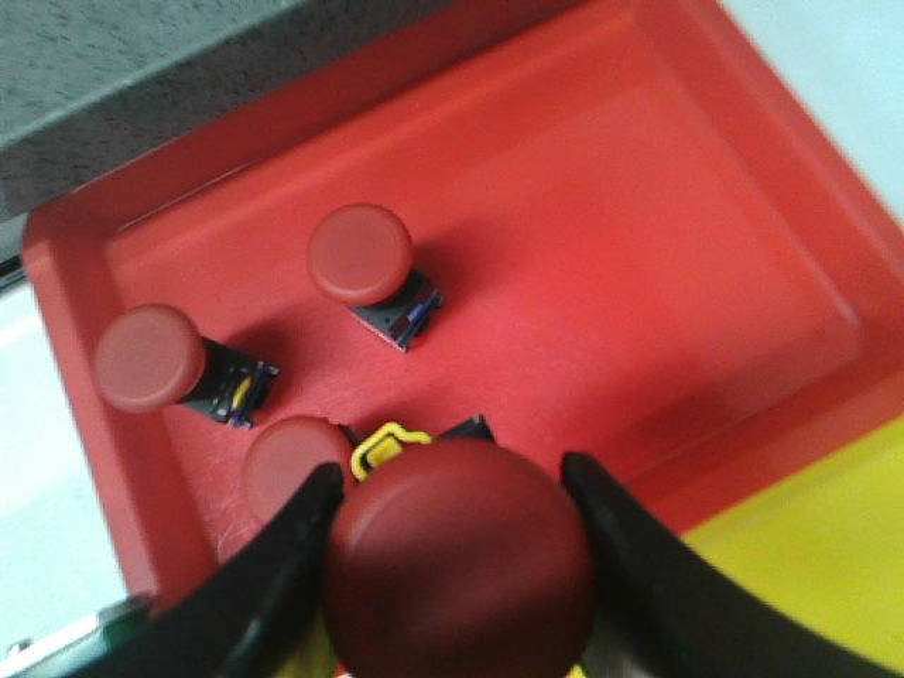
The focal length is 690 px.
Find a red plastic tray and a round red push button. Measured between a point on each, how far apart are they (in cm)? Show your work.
Red plastic tray: at (667, 269), depth ≈ 29.6 cm
Round red push button: at (459, 565), depth ≈ 8.3 cm
Gap across the image ≈ 10.6 cm
Depth gap = 29.6 − 8.3 = 21.3 cm
Total distance = √(gap across the image² + depth gap²) = √(10.6² + 21.3²) = 23.8 cm
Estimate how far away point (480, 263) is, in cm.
30.6
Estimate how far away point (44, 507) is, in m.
0.30
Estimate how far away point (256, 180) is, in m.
0.33
